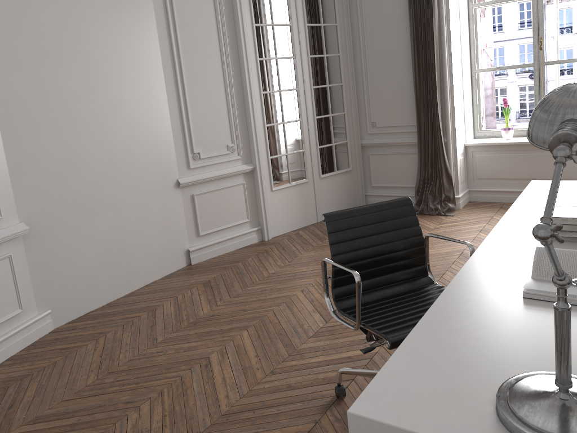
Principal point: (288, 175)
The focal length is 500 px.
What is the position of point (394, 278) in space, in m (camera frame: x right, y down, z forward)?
(0.51, 0.49, 2.38)

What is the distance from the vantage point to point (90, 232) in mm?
3816

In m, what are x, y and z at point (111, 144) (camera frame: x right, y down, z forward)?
(-1.41, -0.25, 3.97)

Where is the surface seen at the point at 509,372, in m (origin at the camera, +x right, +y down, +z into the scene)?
(0.55, 0.49, 1.24)

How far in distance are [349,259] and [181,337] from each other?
1.53 metres

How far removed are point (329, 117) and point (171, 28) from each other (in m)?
2.06

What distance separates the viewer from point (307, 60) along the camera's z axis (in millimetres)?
5400

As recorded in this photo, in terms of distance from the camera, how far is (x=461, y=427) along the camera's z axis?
1065 mm

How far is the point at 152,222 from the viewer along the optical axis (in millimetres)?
4308

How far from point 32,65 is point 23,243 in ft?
4.01

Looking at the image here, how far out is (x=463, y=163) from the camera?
18.6 feet

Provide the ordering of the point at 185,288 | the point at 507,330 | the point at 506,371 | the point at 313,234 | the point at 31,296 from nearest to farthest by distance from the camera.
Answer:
the point at 506,371, the point at 507,330, the point at 31,296, the point at 185,288, the point at 313,234

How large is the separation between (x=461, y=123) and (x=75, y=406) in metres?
4.62

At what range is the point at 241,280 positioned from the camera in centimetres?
412

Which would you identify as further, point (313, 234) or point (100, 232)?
point (313, 234)

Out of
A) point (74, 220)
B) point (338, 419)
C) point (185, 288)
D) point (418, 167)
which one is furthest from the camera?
point (418, 167)

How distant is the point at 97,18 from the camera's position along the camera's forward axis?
3.85m

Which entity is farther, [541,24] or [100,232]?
[541,24]

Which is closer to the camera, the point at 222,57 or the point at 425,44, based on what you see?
the point at 222,57

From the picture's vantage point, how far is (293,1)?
17.1ft

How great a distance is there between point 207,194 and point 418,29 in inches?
113

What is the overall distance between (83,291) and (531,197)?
3.17 meters

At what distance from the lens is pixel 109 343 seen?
129 inches
